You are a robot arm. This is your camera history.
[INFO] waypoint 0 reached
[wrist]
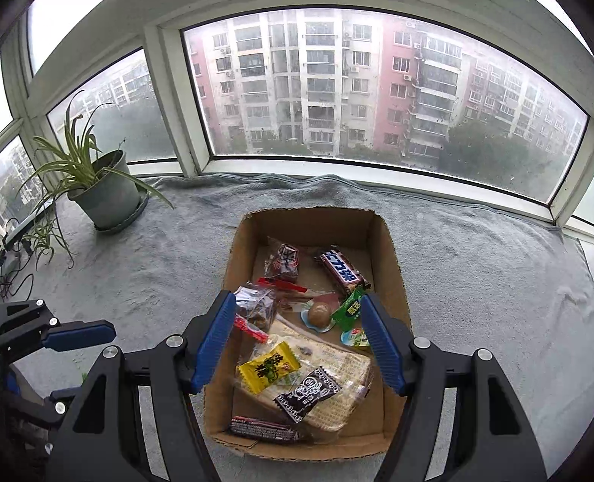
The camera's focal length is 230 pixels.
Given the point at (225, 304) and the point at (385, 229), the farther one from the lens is the point at (385, 229).
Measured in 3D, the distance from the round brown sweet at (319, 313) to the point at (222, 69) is forty-one centimetres.
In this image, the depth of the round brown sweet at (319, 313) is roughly twenty-five centimetres.
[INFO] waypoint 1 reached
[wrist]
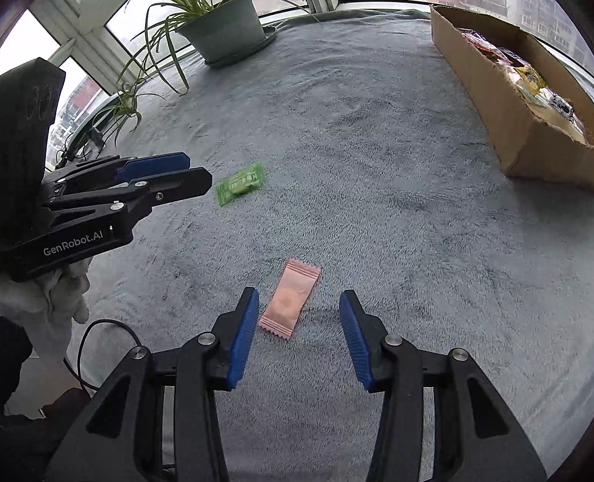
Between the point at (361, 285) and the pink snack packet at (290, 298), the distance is four centimetres.
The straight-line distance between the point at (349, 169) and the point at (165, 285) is nineteen centimetres.
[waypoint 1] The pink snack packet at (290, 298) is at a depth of fifteen centimetres.
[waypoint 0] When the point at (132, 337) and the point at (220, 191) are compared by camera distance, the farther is the point at (220, 191).
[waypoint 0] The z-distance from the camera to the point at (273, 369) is seventeen centimetres.
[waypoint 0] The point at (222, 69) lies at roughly thirty-one centimetres from the camera.
